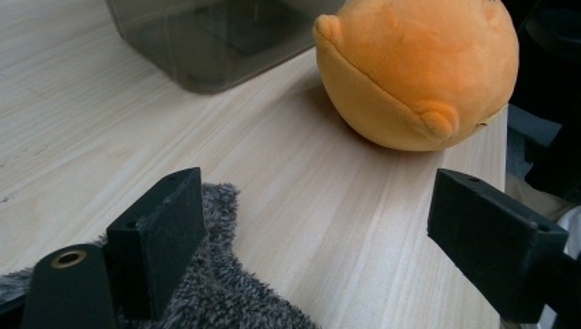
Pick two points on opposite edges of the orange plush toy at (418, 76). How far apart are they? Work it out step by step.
Actual size: about 12.2 cm
Opposite edges: (321, 76), (515, 76)
Size in pixels = 515 - 321 = 194 px
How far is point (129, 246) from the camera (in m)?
0.06
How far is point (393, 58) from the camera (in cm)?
16.9
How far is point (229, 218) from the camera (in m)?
0.16
